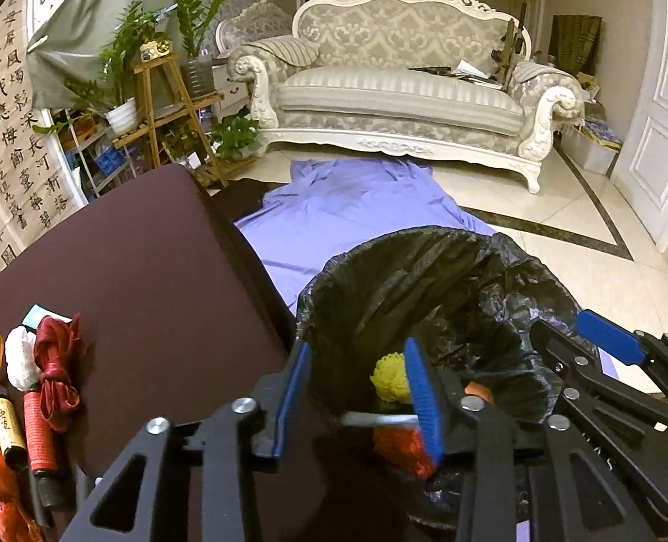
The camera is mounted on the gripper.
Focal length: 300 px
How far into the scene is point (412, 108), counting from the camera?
1.20m
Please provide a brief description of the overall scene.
The photograph shows a domestic room with an ornate sofa, potted plants and a tiled floor. In the foreground, gripper jaws are positioned near a lined waste bin and a covered surface on which several small items rest.
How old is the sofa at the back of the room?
The photograph cannot show its age.
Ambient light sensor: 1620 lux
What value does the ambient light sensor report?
1620 lux.
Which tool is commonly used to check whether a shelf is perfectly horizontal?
A spirit level.
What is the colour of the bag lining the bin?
Black.
